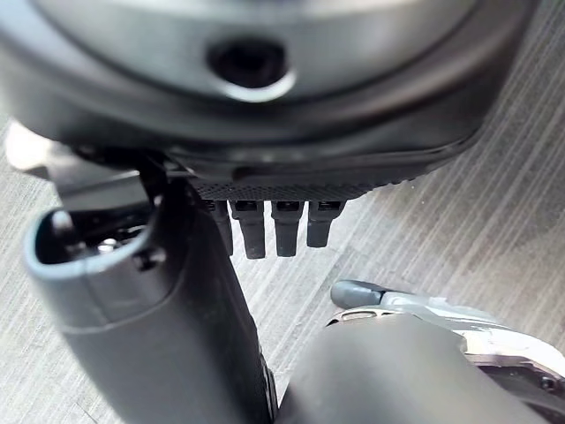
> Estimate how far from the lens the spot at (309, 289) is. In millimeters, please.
~648 mm.
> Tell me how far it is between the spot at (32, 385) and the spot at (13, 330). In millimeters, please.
~140 mm.
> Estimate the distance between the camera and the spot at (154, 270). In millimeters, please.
~46 mm.
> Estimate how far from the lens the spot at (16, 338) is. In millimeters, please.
~645 mm.
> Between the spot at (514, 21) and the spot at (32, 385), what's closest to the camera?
The spot at (514, 21).
